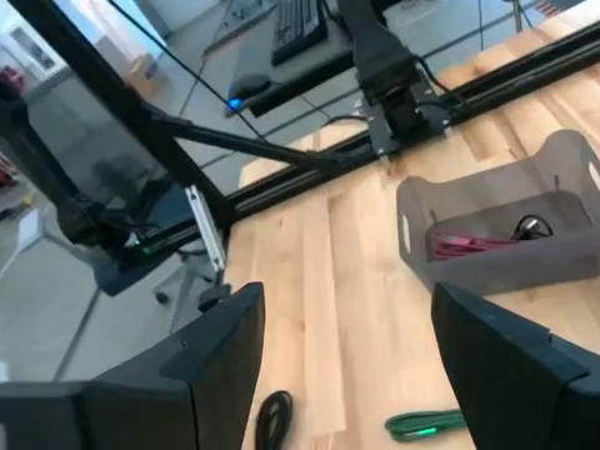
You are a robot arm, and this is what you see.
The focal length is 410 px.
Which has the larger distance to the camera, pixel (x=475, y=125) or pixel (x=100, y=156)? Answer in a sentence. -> Pixel (x=100, y=156) is further.
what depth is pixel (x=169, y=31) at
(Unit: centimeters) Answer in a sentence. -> The depth is 561cm.
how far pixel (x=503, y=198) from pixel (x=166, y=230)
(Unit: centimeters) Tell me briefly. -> Just about 64cm.
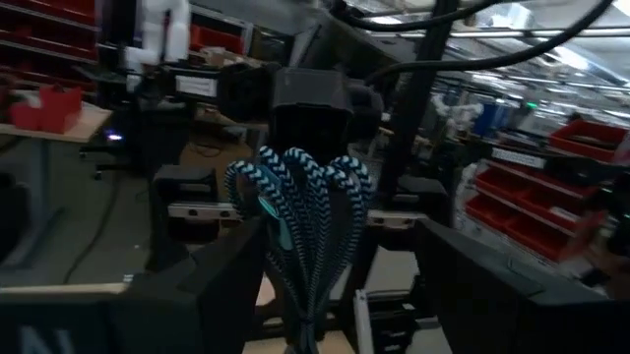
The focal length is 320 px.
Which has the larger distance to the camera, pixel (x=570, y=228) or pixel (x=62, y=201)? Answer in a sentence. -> Pixel (x=570, y=228) is further.
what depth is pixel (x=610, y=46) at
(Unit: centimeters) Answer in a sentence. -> The depth is 379cm.
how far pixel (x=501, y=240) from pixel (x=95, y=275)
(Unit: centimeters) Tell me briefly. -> Just about 373cm.
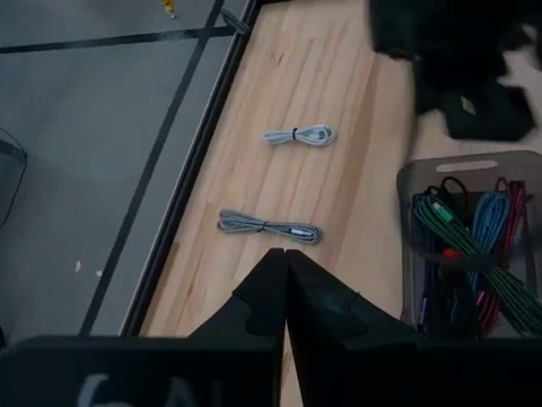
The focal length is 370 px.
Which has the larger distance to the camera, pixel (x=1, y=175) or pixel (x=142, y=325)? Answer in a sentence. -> Pixel (x=1, y=175) is further.
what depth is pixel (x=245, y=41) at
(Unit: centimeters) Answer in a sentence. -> The depth is 69cm.
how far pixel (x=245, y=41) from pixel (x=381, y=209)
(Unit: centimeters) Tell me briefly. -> Just about 43cm.
